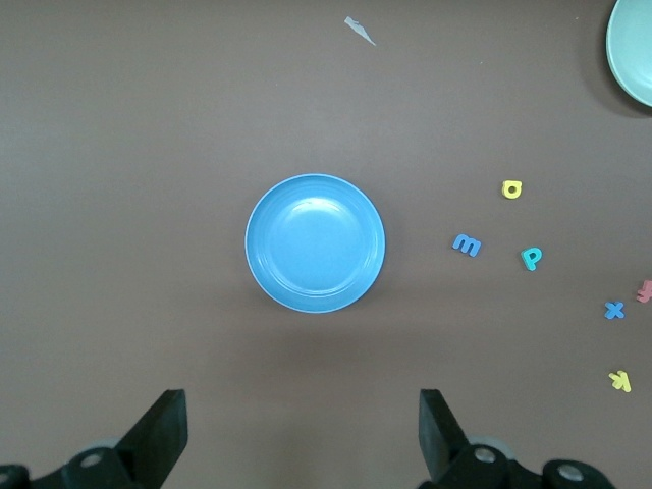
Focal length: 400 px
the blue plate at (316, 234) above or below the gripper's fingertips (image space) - above
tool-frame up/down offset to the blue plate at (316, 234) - up: 5 centimetres
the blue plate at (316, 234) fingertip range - 42 centimetres
